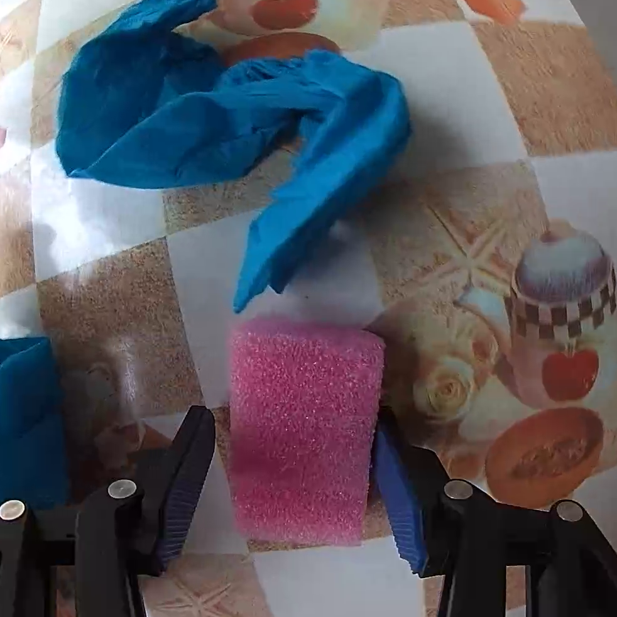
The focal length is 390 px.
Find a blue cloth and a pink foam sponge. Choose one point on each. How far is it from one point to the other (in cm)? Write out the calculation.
Blue cloth: pixel (147, 139), depth: about 9.4 cm
Pink foam sponge: pixel (305, 386), depth: about 11.0 cm
Gap in the image plane: about 8.1 cm
Depth gap = 11.0 - 9.4 = 1.6 cm
Distance = sqrt(gap in the image plane^2 + depth gap^2) = sqrt(8.1^2 + 1.6^2) = 8.3 cm
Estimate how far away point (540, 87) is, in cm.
10.5
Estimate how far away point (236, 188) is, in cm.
12.4
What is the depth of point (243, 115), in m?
0.10
